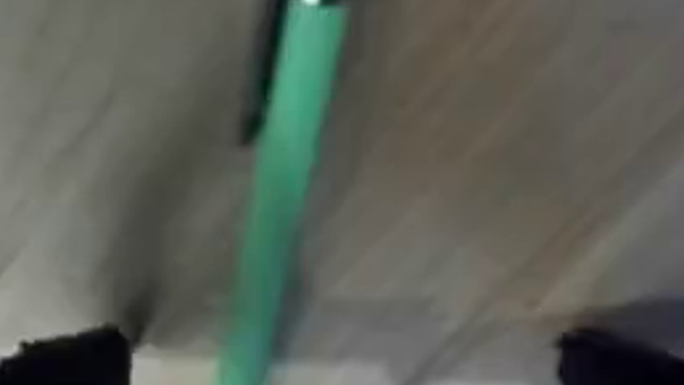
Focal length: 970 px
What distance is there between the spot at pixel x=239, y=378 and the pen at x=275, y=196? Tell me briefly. Just about 4.8 cm.
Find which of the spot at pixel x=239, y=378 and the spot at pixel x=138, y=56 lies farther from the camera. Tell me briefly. I think the spot at pixel x=239, y=378.
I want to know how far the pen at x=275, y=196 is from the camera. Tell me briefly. That's 17.9 cm.
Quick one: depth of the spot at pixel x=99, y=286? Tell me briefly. The depth is 19.9 cm.
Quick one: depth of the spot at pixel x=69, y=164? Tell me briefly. Approximately 18.4 cm.
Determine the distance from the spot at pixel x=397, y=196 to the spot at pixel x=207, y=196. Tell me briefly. Approximately 3.6 cm.
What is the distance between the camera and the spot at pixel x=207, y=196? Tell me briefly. About 18.7 cm.
